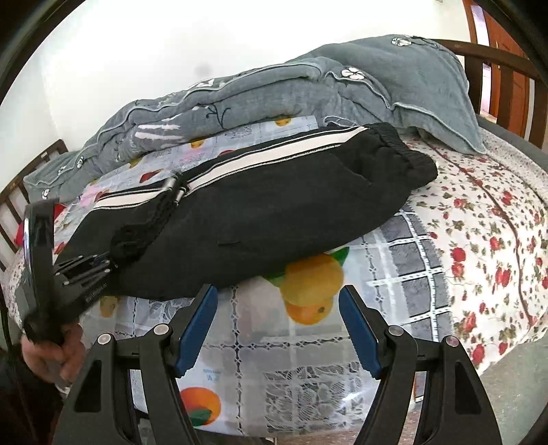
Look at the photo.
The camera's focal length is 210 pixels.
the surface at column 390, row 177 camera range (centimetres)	20.5
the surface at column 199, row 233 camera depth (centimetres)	22.7
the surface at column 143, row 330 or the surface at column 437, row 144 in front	surface at column 143, row 330
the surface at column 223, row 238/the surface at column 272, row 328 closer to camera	surface at column 272, row 328
